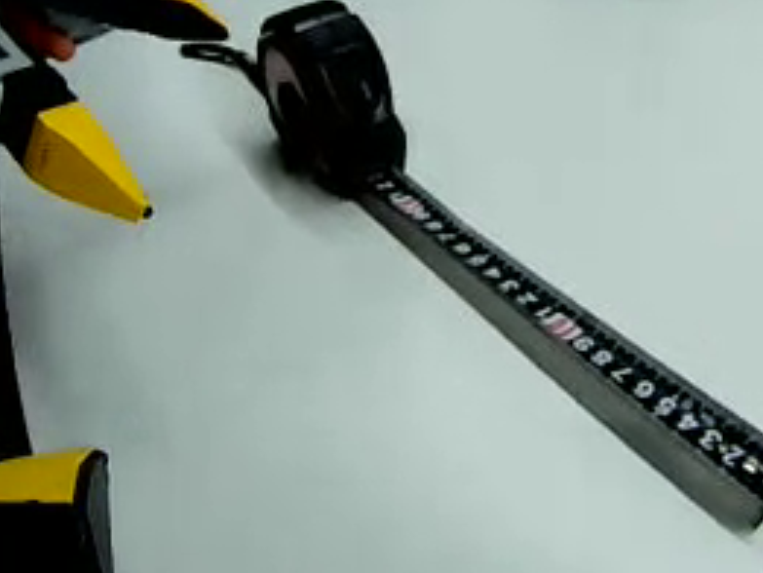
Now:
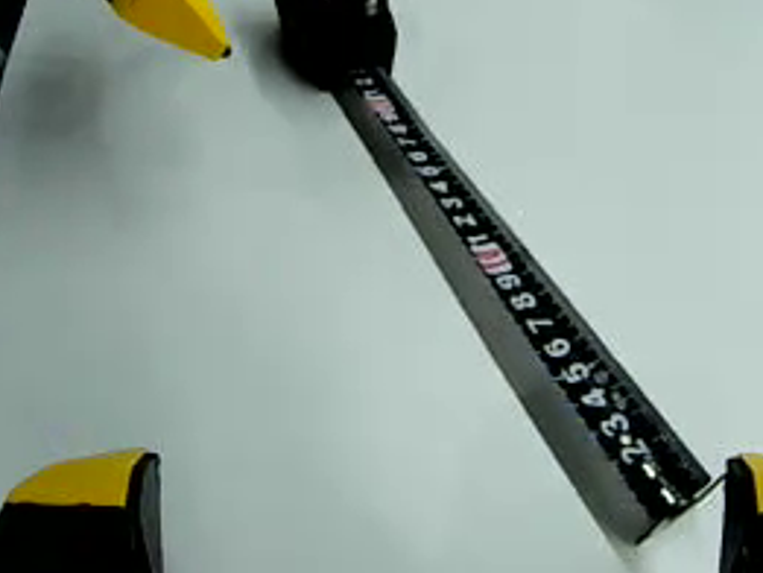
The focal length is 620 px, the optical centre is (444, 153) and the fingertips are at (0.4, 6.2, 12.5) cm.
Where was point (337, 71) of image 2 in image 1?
[356, 179]
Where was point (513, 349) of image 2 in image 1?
[603, 399]
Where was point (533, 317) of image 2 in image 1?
[615, 369]
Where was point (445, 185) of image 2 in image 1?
[497, 271]
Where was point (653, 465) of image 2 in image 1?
[750, 461]
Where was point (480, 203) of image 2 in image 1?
[534, 280]
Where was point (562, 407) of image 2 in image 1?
[662, 436]
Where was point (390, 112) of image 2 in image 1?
[420, 211]
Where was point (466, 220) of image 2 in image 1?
[527, 298]
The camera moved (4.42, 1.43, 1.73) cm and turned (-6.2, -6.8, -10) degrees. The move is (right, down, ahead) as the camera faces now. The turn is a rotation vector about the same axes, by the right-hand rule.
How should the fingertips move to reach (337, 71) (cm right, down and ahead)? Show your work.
Match in image 1: (356, 179)
Lens distortion: small
Without the rotation = (356, 179) rotated by (6.2, 6.8, 10) degrees = (432, 103)
Parallax in x = 432 - 337 = 95 px
Pixels from centre = 432 - 444 = -12 px
Depth = (focal length · move right - pixels from centre · move ahead) / parallax = (620 · 4.42 - (-12) · 1.73) / 95 = (2740.4 - (-20.76)) / 95 = 2761.16 / 95 = 29.1 cm
Right of the camera = (x - centre x) · depth / focal length = (337 - 444) · 29.1 / 620 = -5.0 cm
Down from the camera = (y - centre y) · depth / focal length = (71 - 153) · 29.1 / 620 = -3.8 cm
Offset = (right, down, depth) - fingertips = (-5.0, -3.8, 29.1) - (0.4, 6.2, 12.5) = (-5.4, -10.0, 16.6) cm
Between the fingers? no
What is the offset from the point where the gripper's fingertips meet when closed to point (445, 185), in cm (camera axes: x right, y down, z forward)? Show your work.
Match in image 1: (497, 271)
Lens distortion: small
Without the rotation = (497, 271) rotated by (6.2, 6.8, 10) degrees = (555, 218)
Parallax in x = 555 - 445 = 110 px
Pixels from centre = 555 - 444 = 111 px
Depth = (focal length · move right - pixels from centre · move ahead) / parallax = (620 · 4.42 - 111 · 1.73) / 110 = (2740.4 - 192.03) / 110 = 2548.37 / 110 = 23.2 cm
Right of the camera = (x - centre x) · depth / focal length = (445 - 444) · 23.2 / 620 = 0.0 cm
Down from the camera = (y - centre y) · depth / focal length = (185 - 153) · 23.2 / 620 = 1.2 cm
Offset = (right, down, depth) - fingertips = (0.0, 1.2, 23.2) - (0.4, 6.2, 12.5) = (-0.4, -5.0, 10.7) cm
Between the fingers? no
